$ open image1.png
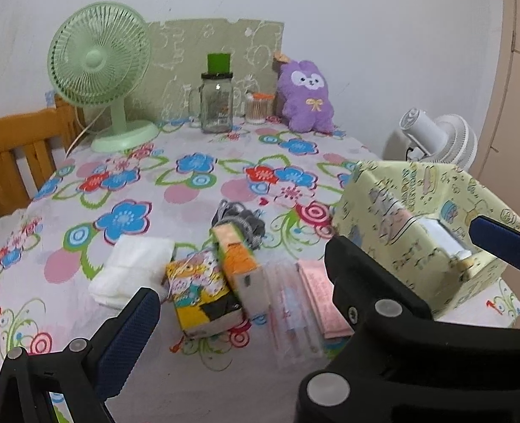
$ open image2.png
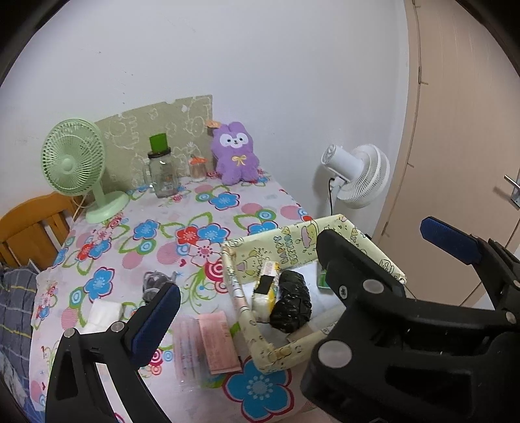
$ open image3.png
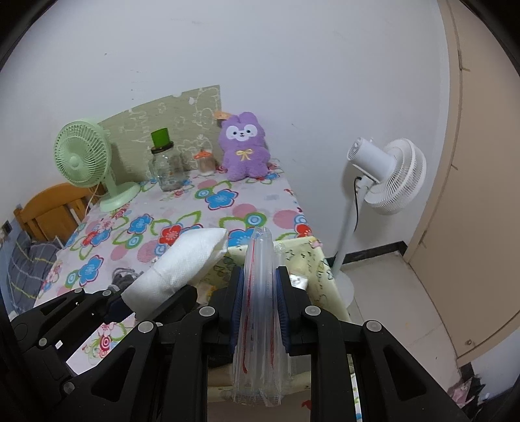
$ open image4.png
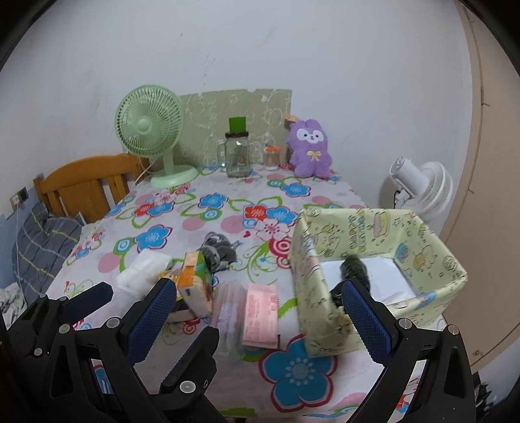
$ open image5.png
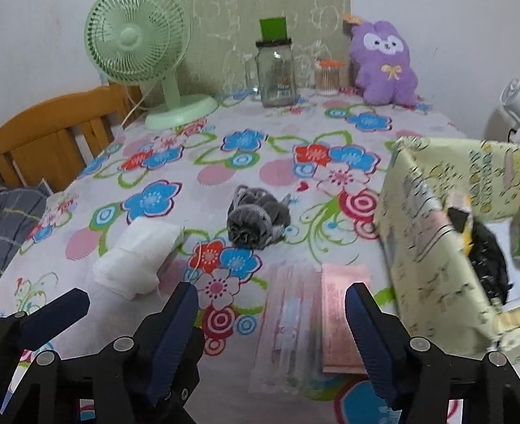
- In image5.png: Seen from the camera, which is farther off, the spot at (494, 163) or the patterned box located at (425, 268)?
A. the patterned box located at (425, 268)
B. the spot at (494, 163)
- B
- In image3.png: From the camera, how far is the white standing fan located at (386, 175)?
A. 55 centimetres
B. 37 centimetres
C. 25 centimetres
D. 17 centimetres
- A
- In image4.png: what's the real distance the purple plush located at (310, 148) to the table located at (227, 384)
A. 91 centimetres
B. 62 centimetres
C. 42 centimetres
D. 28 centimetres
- B
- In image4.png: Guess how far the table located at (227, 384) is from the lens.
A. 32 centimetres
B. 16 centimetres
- B
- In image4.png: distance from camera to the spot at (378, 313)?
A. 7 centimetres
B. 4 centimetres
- A
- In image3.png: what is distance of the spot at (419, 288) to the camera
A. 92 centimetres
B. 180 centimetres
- A
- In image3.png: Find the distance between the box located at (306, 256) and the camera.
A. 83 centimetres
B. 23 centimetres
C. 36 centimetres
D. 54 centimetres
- B
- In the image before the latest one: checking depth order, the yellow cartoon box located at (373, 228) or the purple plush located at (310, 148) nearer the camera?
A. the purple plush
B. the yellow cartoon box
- B
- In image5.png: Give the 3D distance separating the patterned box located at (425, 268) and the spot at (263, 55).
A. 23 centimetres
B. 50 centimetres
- B
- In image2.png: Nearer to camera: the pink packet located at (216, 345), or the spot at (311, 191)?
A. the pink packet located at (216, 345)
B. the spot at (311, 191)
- A
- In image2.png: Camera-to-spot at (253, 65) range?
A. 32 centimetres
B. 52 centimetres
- B
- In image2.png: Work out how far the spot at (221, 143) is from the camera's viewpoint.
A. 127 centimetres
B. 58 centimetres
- B
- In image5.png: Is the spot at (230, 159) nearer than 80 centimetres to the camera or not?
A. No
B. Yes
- B
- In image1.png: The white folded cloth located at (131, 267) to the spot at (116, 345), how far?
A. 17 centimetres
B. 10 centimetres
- A
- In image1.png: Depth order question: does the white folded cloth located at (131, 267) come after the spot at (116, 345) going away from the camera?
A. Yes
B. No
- A
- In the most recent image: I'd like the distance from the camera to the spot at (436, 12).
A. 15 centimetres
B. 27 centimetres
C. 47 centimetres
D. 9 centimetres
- C
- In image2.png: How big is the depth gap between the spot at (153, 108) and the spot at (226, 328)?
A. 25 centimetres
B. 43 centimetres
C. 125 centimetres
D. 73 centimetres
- A
